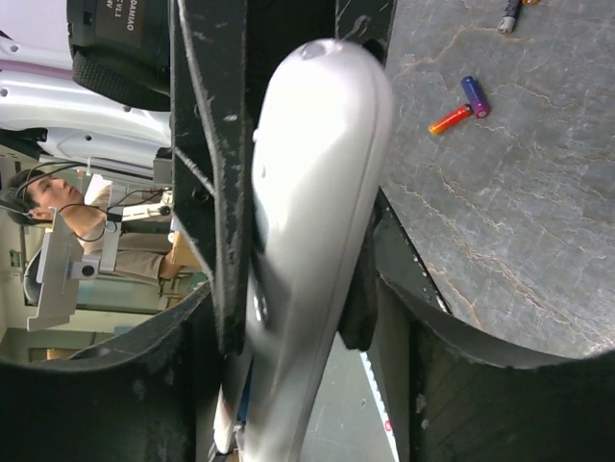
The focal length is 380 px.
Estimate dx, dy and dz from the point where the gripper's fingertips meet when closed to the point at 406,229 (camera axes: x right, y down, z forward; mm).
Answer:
(103, -20, 225)

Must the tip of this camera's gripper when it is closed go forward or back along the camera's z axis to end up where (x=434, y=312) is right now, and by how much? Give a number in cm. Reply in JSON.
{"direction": "back", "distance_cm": 5.0}

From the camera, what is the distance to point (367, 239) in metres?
0.085

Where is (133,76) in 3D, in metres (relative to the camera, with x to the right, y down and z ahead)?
(-0.088, -0.079, 0.190)

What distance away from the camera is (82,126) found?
298 millimetres

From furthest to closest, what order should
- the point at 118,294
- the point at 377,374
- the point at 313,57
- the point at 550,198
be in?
the point at 118,294 > the point at 377,374 > the point at 550,198 > the point at 313,57

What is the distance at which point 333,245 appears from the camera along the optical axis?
7.1cm

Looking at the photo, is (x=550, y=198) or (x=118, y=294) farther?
(x=118, y=294)

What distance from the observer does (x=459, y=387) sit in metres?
0.066

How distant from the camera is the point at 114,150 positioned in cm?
37.8

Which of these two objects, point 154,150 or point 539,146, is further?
point 154,150

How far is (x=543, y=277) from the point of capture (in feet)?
0.788

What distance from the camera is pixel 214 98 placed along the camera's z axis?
0.300 ft

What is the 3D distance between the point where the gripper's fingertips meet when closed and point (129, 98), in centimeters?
14.2

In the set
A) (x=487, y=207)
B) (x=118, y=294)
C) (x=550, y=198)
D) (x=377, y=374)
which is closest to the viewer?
(x=550, y=198)

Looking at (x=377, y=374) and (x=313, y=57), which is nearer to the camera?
(x=313, y=57)

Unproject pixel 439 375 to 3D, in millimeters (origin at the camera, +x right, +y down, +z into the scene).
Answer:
(27, 29, 75)

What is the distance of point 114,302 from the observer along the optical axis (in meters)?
5.414

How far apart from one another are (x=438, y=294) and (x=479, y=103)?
6.32 inches

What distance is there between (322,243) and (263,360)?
0.135ft

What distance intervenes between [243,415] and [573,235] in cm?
22.1

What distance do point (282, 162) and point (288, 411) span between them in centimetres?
6.9

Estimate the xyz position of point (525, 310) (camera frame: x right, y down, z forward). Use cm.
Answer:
(14.6, 5.2, 24.8)

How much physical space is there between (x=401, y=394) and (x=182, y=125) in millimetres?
108

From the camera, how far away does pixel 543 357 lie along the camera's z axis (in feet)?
0.212

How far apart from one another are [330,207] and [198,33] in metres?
0.063

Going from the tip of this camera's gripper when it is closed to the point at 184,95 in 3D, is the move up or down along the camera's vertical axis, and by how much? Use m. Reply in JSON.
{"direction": "up", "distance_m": 0.062}
